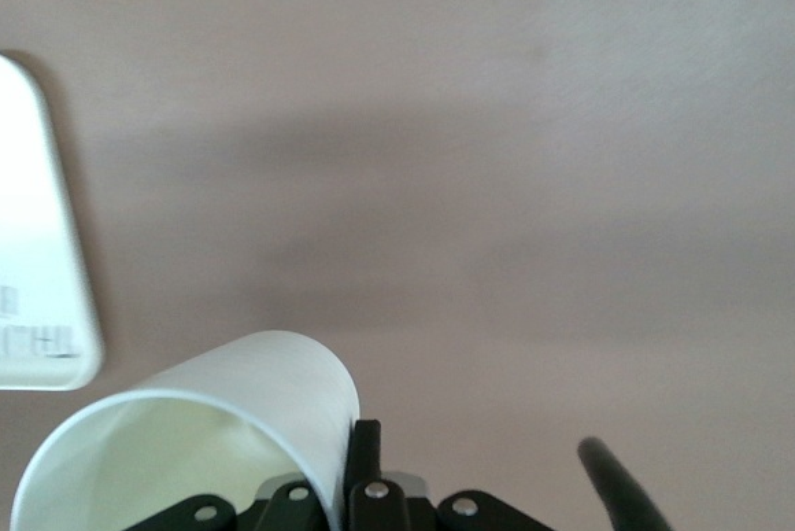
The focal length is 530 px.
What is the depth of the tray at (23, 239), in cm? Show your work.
True span: about 21.3 cm
Endpoints: (23, 69), (23, 390)
Apparent span = 390 - 69 = 321 px
Depth = focal length * true span / apparent span = 530 * 21.3 / 321 = 35.2 cm
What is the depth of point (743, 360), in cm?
29.5
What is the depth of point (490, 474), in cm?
33.9
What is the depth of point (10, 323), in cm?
35.6
